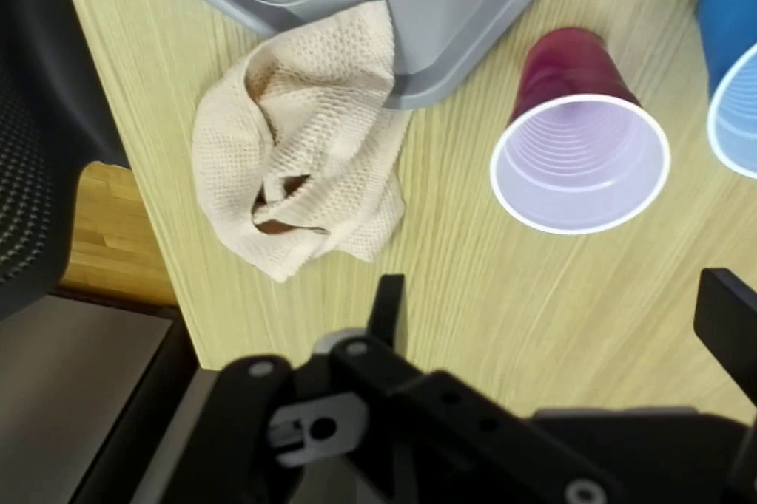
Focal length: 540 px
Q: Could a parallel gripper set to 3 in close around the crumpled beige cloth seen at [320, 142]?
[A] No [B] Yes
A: [A]
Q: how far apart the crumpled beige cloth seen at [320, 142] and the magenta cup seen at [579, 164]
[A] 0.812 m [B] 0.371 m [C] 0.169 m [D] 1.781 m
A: [C]
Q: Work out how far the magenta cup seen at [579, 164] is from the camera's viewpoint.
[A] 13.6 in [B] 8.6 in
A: [A]
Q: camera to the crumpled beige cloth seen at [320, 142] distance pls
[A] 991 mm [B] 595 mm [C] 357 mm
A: [C]
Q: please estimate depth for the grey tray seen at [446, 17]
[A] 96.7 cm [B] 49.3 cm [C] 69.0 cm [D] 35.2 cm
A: [D]
